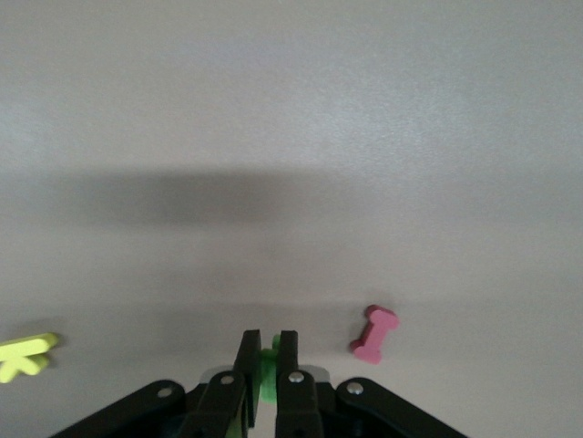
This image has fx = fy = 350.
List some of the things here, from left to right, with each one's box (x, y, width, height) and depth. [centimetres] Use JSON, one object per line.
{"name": "yellow toy piece", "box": [0, 333, 58, 50], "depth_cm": 19.6}
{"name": "pink bone-shaped toy", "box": [351, 305, 48, 59], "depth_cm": 19.5}

